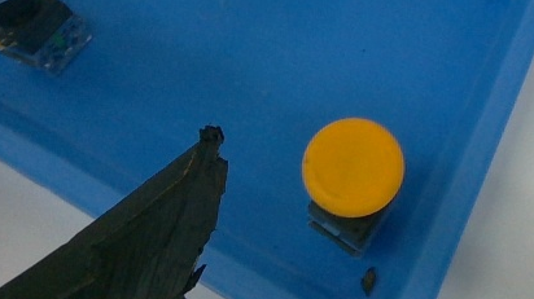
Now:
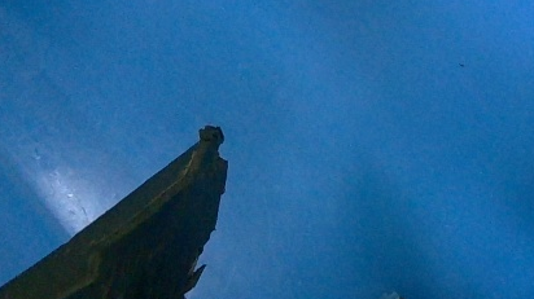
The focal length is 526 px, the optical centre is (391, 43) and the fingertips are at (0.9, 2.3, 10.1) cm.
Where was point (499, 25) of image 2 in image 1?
[381, 24]
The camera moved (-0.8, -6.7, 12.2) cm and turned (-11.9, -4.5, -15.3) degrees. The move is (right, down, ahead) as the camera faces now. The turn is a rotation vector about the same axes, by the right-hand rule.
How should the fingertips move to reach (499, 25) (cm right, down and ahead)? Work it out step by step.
In image 1: (381, 24)
Lens distortion: small
With the camera's turn undone = (381, 24) rotated by (11.9, 4.5, 15.3) degrees = (443, -83)
Parallax in y = -83 - 25 = -108 px
Pixels from centre = -83 - 43 = -126 px
Depth = (focal length * move down - pixels from centre * move ahead) / parallax = (526 * (-6.7) - (-126) * 12.2) / (-108) = (-3524.2 - (-1537.2)) / (-108) = -1987 / (-108) = 18.4 cm
Right of the camera = (x - centre x) * depth / focal length = (499 - 391) * 18.4 / 526 = 3.8 cm
Down from the camera = (y - centre y) * depth / focal length = (25 - 43) * 18.4 / 526 = -0.6 cm
Offset = (right, down, depth) - fingertips = (3.8, -0.6, 18.4) - (0.9, 2.3, 10.1) = (2.9, -2.9, 8.3) cm
Is that point where the fingertips would close? no
